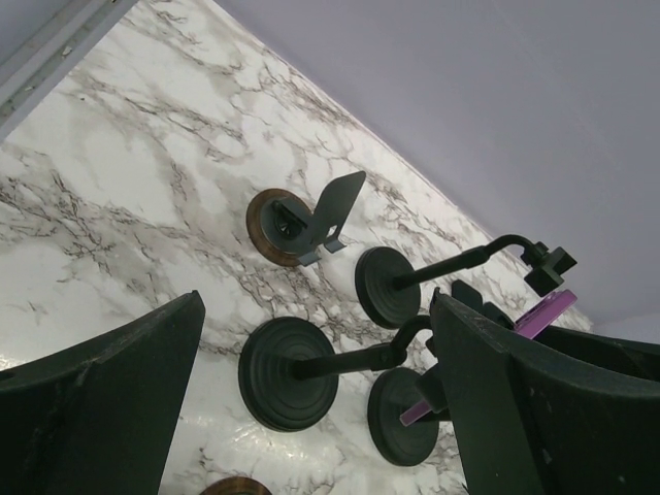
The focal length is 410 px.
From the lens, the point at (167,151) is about 404 mm away.
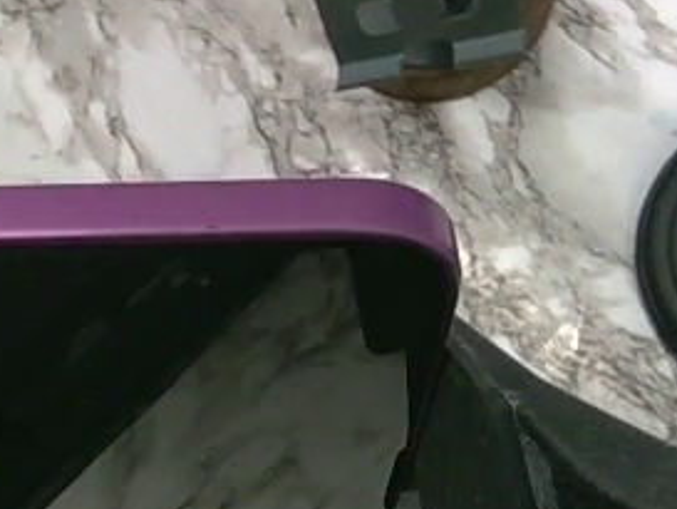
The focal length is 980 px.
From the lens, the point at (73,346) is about 110 mm away.
